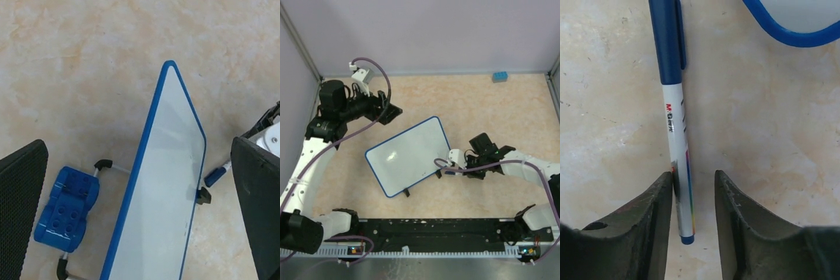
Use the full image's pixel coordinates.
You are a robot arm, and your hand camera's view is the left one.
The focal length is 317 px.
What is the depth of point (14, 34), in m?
0.48
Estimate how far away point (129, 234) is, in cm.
25.5
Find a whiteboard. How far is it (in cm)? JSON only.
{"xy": [159, 184], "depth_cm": 31.1}
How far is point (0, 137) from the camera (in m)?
0.42
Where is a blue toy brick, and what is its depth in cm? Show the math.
Pixel: (67, 206)
Opposite edges: (48, 201), (87, 216)
Span in the image = sqrt((87 - 48)**2 + (216 - 201)**2) = 42 px
True span ~ 5.1 cm
Distance = focal length * true span / span in the image = 317 * 5.1 / 42 = 38.5 cm
